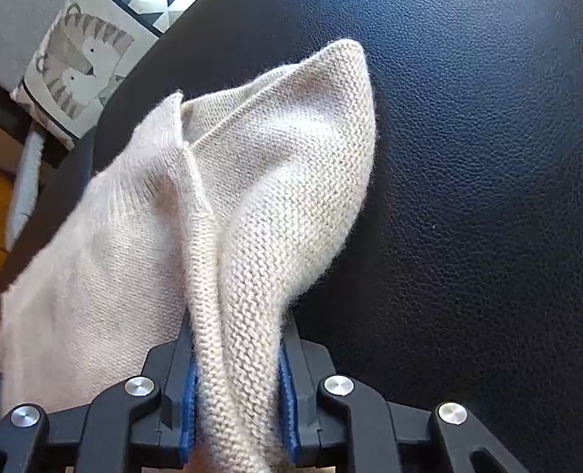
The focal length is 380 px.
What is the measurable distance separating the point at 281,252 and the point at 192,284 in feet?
0.092

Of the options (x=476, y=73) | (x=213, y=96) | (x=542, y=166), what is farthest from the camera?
(x=213, y=96)

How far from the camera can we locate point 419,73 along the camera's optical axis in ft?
0.445

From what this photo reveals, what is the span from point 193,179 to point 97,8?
70.0cm

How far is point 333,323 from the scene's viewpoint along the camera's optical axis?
129mm

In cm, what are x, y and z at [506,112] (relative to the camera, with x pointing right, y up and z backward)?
(7.5, 4.0, -11.0)

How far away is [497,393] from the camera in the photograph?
0.090m

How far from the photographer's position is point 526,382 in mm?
86

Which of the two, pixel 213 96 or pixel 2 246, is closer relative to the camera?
pixel 213 96

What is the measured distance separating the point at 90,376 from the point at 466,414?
15.1 centimetres

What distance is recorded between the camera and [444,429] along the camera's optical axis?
68 mm

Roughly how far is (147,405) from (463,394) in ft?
0.279

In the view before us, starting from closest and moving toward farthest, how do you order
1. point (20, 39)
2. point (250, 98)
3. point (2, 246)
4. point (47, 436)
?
point (47, 436) < point (250, 98) < point (20, 39) < point (2, 246)

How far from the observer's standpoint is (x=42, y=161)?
0.837 metres

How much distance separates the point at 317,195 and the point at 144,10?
69.5 centimetres

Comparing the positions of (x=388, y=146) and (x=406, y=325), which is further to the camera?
(x=388, y=146)

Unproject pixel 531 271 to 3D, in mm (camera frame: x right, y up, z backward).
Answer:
(71, -11, -94)

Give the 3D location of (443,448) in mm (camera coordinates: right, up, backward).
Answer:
(32, -42, -63)

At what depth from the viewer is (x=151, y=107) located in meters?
0.279

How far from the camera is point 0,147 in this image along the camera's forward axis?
112.5cm

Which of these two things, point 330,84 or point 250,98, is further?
point 250,98

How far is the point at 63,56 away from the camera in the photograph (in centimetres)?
63.8

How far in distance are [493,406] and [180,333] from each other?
93 millimetres
